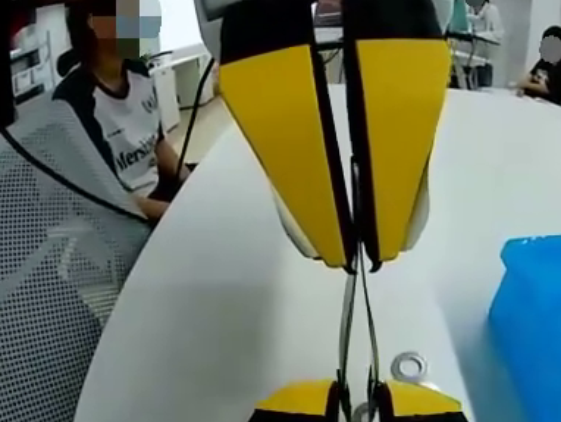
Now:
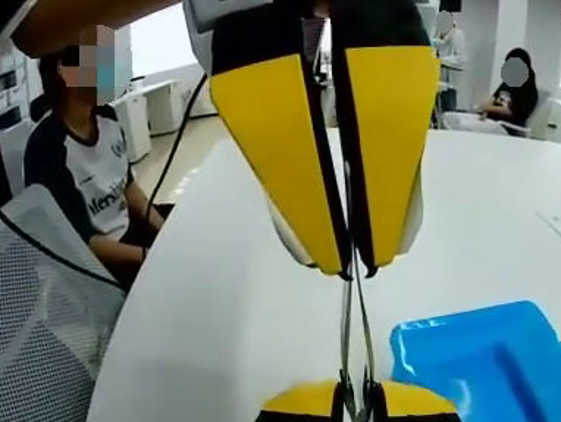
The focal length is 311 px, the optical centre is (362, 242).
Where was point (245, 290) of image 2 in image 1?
hidden
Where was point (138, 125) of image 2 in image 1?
[167, 98]
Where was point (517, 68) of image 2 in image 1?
[555, 46]
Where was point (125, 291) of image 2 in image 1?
[152, 226]
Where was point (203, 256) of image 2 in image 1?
[247, 187]
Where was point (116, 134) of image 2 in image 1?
[148, 90]
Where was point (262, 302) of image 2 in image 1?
hidden
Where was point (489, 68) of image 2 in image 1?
[524, 47]
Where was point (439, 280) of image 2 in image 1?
[519, 218]
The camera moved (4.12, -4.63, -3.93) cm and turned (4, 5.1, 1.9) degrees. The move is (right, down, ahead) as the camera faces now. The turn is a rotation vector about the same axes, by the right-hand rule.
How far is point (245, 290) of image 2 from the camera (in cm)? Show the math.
In image 1: hidden, so can't triangulate
Depth ~ 28.7 cm
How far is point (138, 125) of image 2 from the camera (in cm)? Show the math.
In image 1: (167, 98)
Lens distortion: too large to triangulate
Depth ~ 260.8 cm
